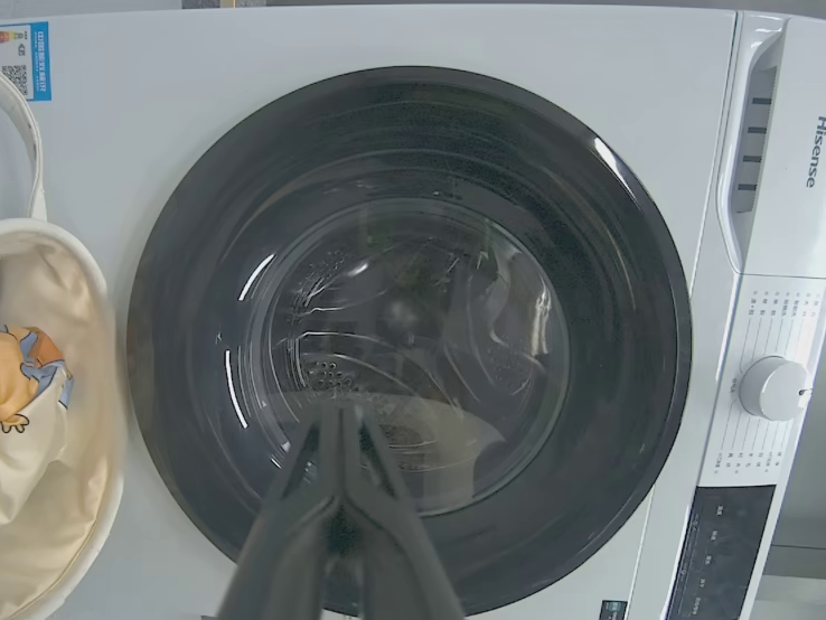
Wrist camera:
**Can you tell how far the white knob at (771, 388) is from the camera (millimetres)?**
469

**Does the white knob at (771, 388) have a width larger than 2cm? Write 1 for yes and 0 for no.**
1

